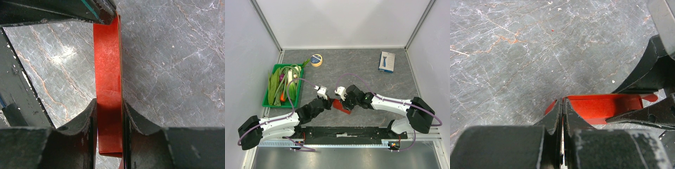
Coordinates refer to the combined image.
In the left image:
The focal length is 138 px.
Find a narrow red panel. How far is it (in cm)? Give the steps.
Pixel: (108, 77)
Edge pixels: (95, 84), (121, 84)
Size in pixels = 121 − 95 = 26 px
True size ≈ 2.3 cm
Depth = focal length × true size ÷ size in pixels = 138 × 2.3 ÷ 26 = 12.2 cm
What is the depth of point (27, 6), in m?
0.084
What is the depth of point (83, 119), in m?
0.090
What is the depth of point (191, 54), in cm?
18.9
